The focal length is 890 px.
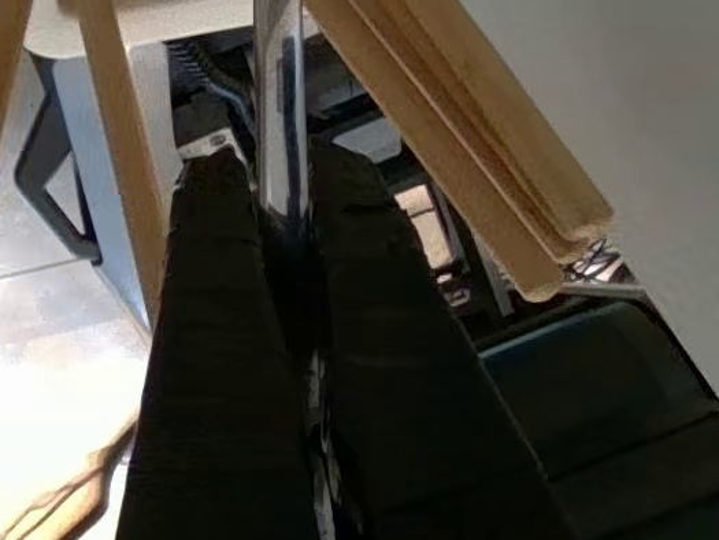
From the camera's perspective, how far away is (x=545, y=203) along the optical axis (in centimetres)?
15.6

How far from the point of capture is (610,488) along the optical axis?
426 millimetres

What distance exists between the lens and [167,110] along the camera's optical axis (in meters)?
0.695

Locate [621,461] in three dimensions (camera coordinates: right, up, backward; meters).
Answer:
(0.117, -0.087, -0.438)

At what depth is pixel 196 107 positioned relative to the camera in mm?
724

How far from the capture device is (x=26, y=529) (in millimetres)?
1838

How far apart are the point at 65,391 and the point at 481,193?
1.406 metres

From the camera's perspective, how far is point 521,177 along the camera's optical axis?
0.158 meters

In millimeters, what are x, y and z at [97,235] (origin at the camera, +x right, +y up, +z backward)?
(-251, 32, -822)

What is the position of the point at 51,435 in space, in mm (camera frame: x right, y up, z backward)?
(-559, -301, -1555)

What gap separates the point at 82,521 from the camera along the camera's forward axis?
6.210 feet

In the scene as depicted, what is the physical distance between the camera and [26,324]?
1.271 m

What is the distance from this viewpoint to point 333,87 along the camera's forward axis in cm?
78.3
